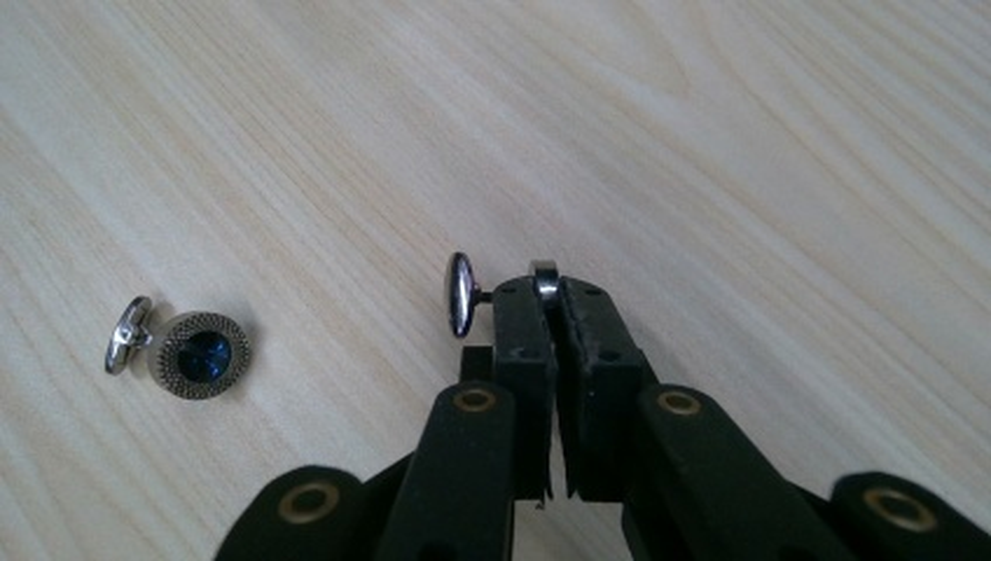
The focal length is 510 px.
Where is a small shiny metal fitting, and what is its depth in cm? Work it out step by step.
Position in the image: (197, 347)
Edge pixels: (114, 327), (245, 370)
Span in pixels = √((245 - 114)² + (370 - 327)²) = 138 px
True span ≈ 3.0 cm
Depth = focal length × true span / span in pixels = 510 × 3.0 / 138 = 11.1 cm
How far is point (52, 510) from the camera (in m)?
0.106
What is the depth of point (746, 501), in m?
0.051
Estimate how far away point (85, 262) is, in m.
0.118
